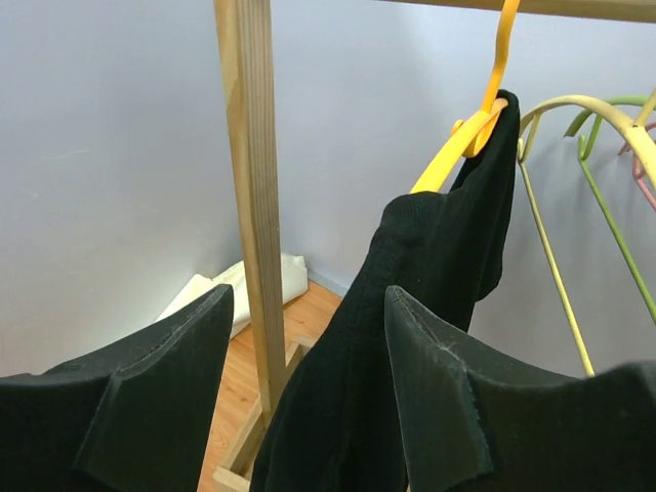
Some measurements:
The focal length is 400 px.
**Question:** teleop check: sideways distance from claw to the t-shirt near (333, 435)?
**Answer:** Right: 1cm.

